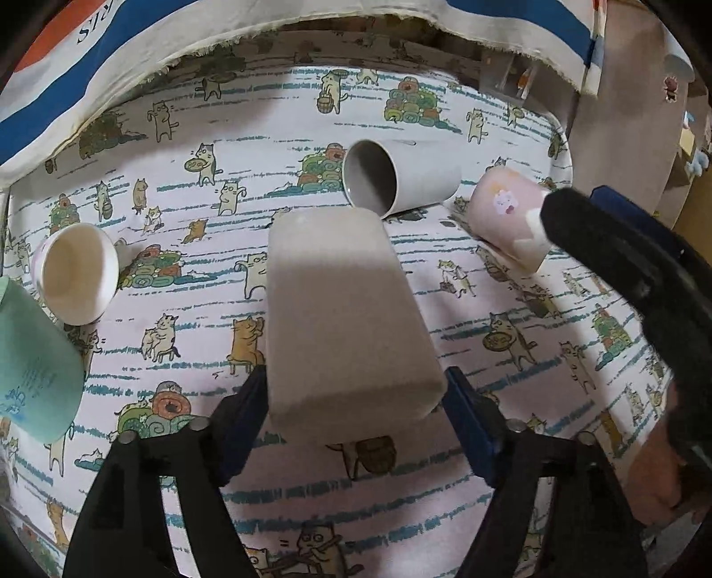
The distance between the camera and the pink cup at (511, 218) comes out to 21.2 centimeters.
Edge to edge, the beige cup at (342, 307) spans 5.8 centimeters.
